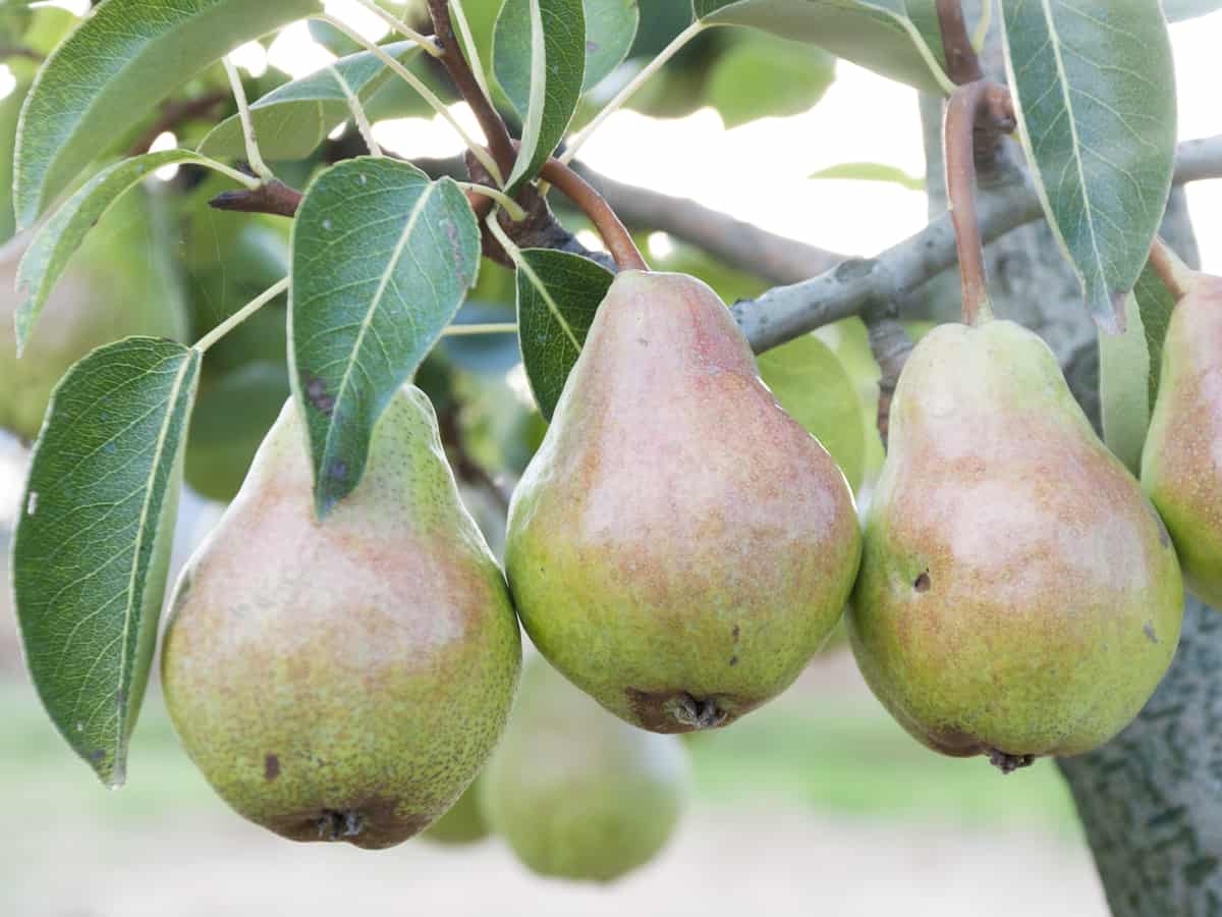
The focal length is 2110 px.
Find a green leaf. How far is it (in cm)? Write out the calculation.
Pixel: (100, 539)
Edges: (78, 752), (129, 337)
Size in the image = √((129 - 78)² + (752 - 337)²) = 418 px
Actual size ≈ 8.3 cm
Depth = focal length × actual size / size in the image = 2110 × 8.3 / 418 = 41.9 cm
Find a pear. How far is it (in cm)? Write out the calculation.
Pixel: (678, 520)
Edges: (653, 274), (697, 725)
Size in the image = √((697 - 653)² + (725 - 274)²) = 453 px
Actual size ≈ 8.9 cm
Depth = focal length × actual size / size in the image = 2110 × 8.9 / 453 = 41.5 cm
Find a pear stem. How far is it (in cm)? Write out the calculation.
Pixel: (963, 179)
Edges: (967, 324), (978, 79)
Size in the image = √((978 - 967)² + (324 - 79)²) = 245 px
Actual size ≈ 5.4 cm
Depth = focal length × actual size / size in the image = 2110 × 5.4 / 245 = 46.5 cm
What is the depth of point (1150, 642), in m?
0.418
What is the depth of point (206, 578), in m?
0.414
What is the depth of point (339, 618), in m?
0.400
